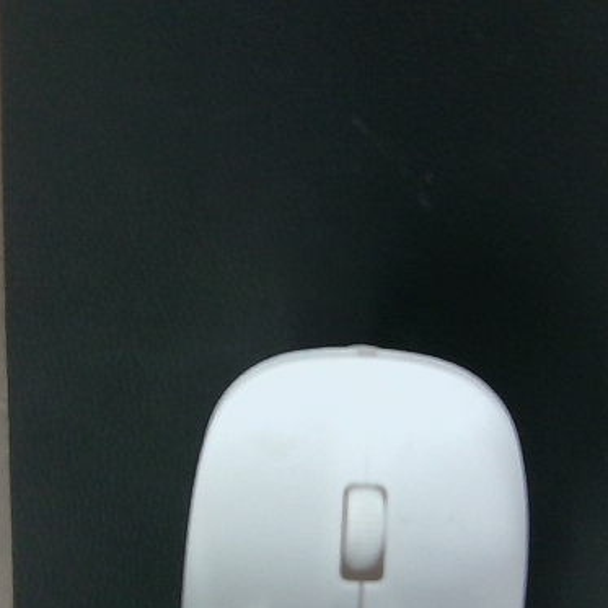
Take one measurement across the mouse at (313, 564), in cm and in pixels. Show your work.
Actual size ≈ 5.8 cm
Edge pixels: (184, 560), (526, 573)
Size in the image = √((526 − 184)² + (573 − 560)²) = 342 px
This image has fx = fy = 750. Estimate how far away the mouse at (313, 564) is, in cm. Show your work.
Distance = focal length × actual size / size in the image = 750 × 5.8 / 342 = 12.7 cm
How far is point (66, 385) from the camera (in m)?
0.188
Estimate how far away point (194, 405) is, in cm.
19.0
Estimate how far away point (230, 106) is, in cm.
17.8
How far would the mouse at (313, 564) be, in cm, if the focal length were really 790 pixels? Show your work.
Distance = focal length × actual size / size in the image = 790 × 5.8 / 342 = 13.4 cm
